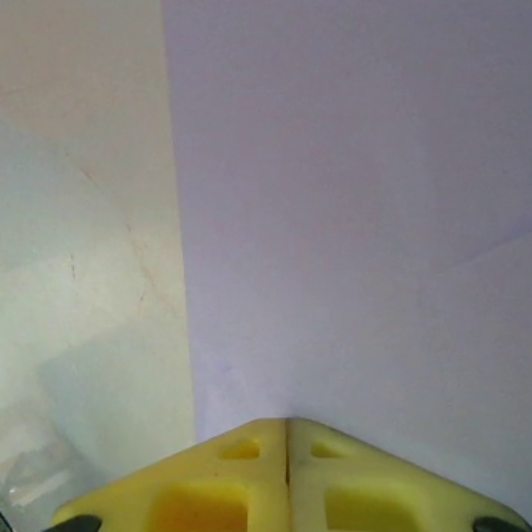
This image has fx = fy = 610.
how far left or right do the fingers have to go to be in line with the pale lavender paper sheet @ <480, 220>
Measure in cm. 1.8 to the right
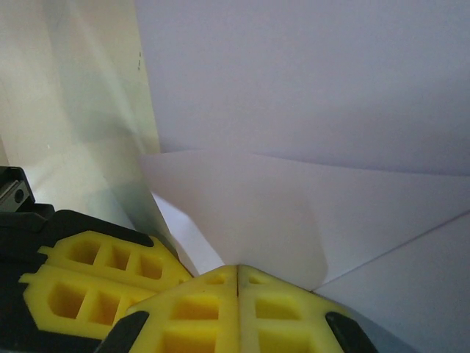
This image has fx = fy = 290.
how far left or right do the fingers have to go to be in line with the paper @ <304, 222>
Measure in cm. 1.6 to the right
